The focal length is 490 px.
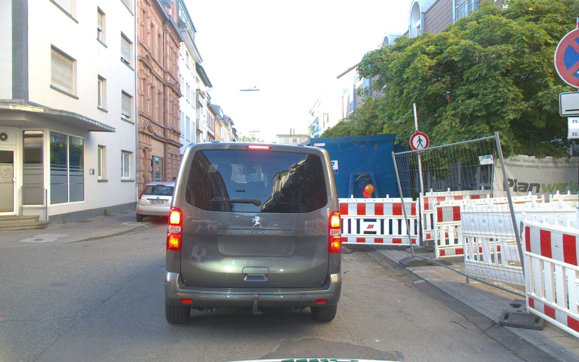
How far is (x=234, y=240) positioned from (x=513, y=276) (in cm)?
377

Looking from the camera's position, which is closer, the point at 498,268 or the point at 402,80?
the point at 498,268

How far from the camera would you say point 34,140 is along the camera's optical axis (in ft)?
63.4

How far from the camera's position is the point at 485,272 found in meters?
6.80

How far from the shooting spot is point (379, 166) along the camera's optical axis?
12.5 meters

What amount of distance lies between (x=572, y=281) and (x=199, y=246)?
347 centimetres

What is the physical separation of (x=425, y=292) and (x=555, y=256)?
2537mm

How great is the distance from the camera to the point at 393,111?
1202cm

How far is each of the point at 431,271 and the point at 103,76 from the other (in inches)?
689

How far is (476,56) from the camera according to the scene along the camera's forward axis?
979 centimetres

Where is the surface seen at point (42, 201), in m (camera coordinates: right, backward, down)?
(-8.07, -15.58, 0.70)

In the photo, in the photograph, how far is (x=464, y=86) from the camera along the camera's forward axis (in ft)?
32.9

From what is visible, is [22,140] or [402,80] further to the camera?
[22,140]

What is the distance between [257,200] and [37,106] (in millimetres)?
12783

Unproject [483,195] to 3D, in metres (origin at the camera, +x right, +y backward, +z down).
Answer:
(4.05, -10.41, 0.36)

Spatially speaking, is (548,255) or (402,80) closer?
(548,255)

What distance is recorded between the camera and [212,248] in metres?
4.71

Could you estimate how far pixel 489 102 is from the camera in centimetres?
946

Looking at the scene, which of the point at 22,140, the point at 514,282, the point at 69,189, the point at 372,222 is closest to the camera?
the point at 514,282

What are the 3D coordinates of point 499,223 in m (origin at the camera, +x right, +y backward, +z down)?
(2.74, -6.49, 0.58)

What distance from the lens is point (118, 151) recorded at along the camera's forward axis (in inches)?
905

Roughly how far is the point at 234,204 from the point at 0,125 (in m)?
13.5

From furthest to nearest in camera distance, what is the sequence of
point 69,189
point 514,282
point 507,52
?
point 69,189, point 507,52, point 514,282
